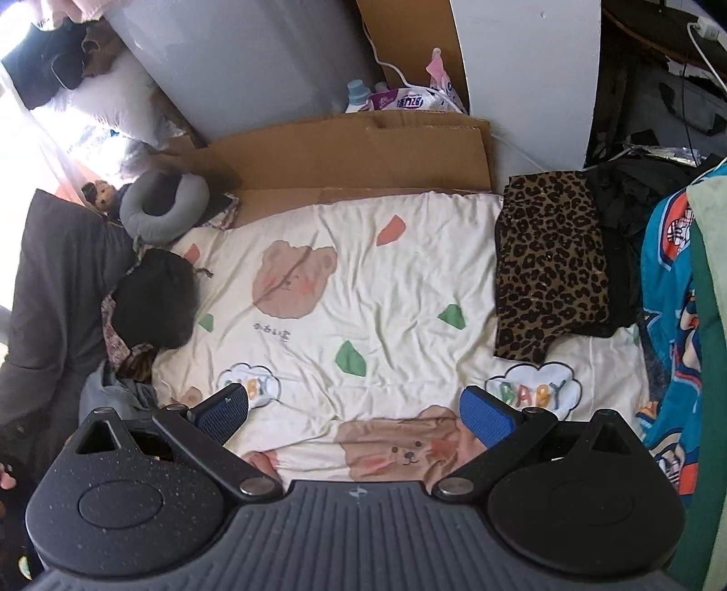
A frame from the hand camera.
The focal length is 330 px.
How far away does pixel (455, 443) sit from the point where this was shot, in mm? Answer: 525 mm
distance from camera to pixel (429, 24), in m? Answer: 0.563 m
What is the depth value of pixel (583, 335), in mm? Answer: 511 mm
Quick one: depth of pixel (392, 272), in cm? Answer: 68.6 cm
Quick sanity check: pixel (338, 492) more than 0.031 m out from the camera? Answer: yes
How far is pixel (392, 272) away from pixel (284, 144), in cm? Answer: 42.4 cm
